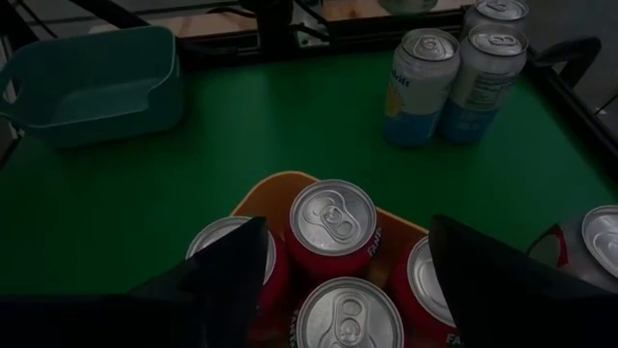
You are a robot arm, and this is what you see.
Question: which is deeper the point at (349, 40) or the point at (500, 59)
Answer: point at (349, 40)

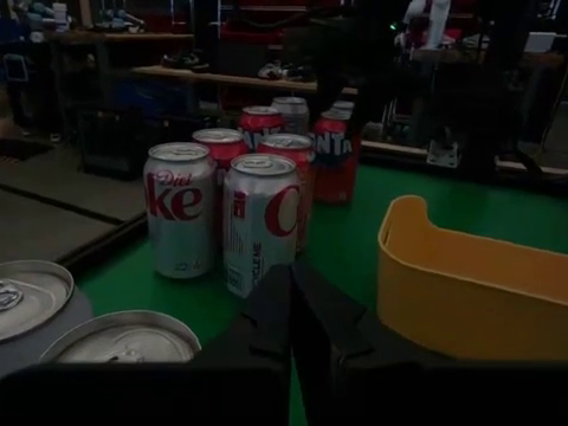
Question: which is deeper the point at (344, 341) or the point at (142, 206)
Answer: point at (142, 206)

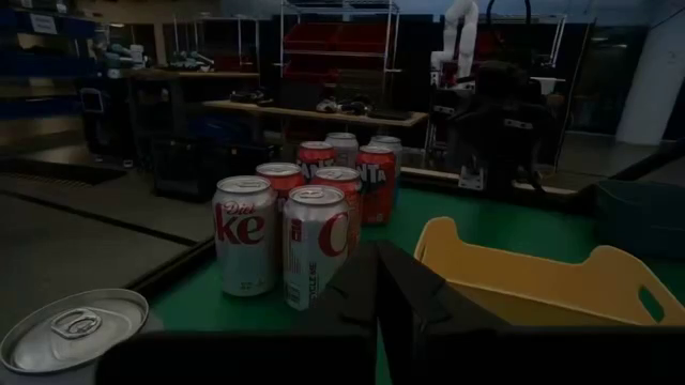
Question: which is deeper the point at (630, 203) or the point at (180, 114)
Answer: point at (180, 114)

